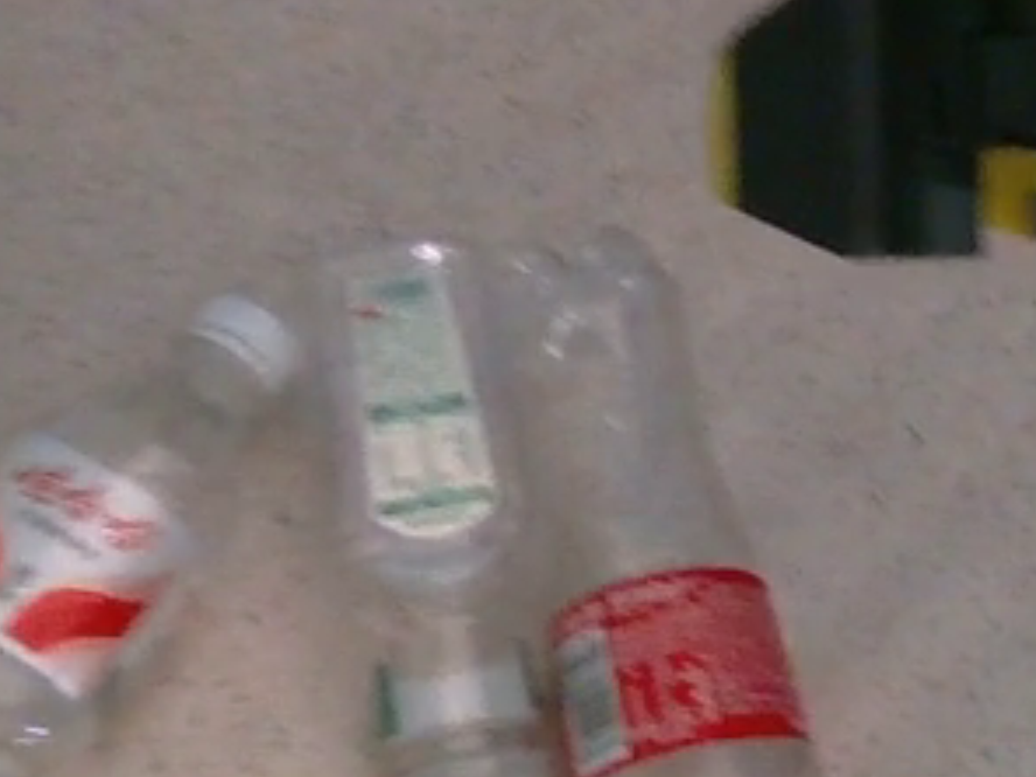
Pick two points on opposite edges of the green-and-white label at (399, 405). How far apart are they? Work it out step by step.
Physical size ~ 3.0 cm
Edges: (360, 412), (474, 393)
Size in pixels = sqrt((474 - 360)**2 + (412 - 393)**2) = 116 px
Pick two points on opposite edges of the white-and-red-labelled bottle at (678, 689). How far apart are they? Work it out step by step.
Physical size ~ 5.8 cm
Edges: (566, 718), (790, 662)
Size in pixels = sqrt((790 - 566)**2 + (718 - 662)**2) = 231 px
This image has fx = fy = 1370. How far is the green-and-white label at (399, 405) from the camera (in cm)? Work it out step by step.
Depth = focal length * physical size / size in pixels = 1370 * 3.0 / 116 = 35.4 cm
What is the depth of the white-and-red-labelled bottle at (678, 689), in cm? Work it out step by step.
Depth = focal length * physical size / size in pixels = 1370 * 5.8 / 231 = 34.4 cm
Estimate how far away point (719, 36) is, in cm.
56.8
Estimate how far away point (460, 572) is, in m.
0.35
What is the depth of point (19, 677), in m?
0.30
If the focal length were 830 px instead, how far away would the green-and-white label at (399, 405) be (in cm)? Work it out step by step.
Depth = focal length * physical size / size in pixels = 830 * 3.0 / 116 = 21.5 cm
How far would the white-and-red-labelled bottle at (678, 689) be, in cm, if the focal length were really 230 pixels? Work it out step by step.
Depth = focal length * physical size / size in pixels = 230 * 5.8 / 231 = 5.8 cm
